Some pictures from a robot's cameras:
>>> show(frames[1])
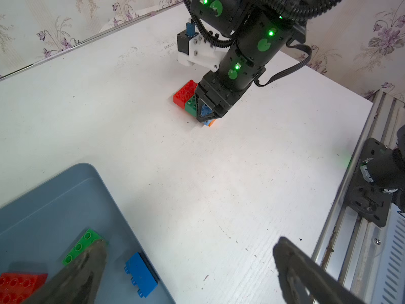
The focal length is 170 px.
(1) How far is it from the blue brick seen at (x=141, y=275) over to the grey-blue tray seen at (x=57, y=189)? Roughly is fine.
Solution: Approximately 19 cm.
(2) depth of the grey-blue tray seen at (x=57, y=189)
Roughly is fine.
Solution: Maybe 27 cm.
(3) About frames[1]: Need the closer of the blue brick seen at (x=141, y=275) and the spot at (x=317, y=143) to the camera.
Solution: The closer one is the blue brick seen at (x=141, y=275).
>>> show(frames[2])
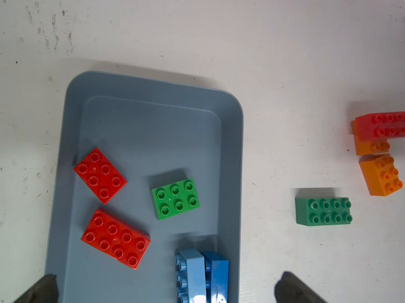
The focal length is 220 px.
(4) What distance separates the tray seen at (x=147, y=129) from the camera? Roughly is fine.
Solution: The tray seen at (x=147, y=129) sits about 26 cm away.
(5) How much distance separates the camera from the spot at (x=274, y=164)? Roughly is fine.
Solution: It's about 31 cm away.
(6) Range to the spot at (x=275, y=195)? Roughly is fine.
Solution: It's 30 cm away.
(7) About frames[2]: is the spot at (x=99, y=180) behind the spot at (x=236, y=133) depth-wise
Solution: no
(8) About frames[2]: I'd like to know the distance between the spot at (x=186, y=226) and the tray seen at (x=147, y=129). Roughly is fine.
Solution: Around 12 cm.
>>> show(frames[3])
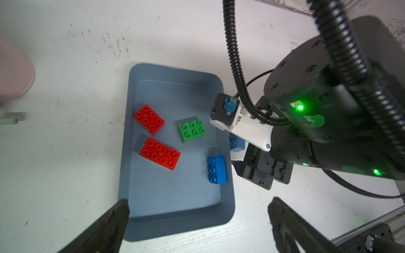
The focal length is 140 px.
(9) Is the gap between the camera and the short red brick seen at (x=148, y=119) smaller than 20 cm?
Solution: no
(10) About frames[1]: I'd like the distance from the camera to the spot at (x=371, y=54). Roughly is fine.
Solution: About 52 cm.
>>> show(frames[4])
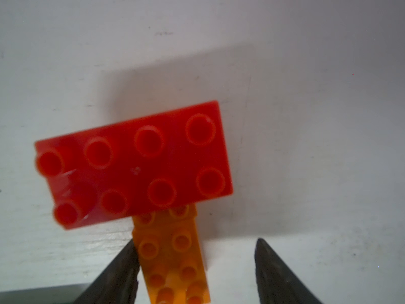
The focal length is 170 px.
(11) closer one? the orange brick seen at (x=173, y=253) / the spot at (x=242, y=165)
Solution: It looks like the orange brick seen at (x=173, y=253) is nearer.
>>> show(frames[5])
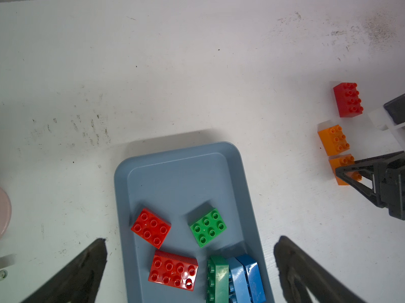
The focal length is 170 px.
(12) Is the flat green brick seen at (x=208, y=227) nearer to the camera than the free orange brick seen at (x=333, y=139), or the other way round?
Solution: The flat green brick is nearer the lens.
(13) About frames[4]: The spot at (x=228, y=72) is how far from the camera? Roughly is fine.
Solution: Depth: 9 cm.
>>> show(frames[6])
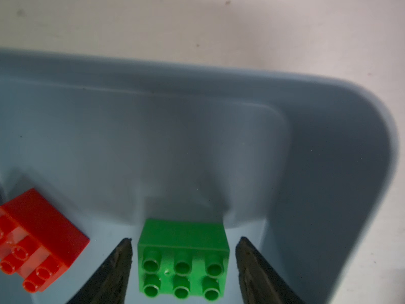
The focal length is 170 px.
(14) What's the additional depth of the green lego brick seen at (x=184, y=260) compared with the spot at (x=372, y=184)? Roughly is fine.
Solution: Roughly 3 cm farther from the camera.
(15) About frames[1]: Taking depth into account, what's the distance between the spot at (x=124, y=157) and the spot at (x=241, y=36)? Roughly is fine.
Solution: Somewhere around 27 cm.
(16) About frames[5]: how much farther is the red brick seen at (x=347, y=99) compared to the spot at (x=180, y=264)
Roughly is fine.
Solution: By about 13 cm.
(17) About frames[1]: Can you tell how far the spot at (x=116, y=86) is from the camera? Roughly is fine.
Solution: The camera is 40 cm from the spot at (x=116, y=86).
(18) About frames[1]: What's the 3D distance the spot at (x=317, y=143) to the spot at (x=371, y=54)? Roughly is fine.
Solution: About 34 cm apart.
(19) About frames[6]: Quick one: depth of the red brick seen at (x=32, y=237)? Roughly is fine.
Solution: 8 cm.
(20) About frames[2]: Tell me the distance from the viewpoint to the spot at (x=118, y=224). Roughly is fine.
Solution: The spot at (x=118, y=224) sits about 21 cm away.
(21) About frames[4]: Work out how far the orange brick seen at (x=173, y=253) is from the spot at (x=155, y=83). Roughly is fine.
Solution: Close to 8 cm.
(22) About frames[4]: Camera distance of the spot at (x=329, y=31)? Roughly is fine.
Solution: That's 10 cm.
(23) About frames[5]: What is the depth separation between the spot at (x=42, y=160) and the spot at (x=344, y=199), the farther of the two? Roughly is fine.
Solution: I'd say 9 cm.
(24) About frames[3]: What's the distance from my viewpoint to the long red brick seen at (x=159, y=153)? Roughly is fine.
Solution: It's roughly 25 cm from the lens.
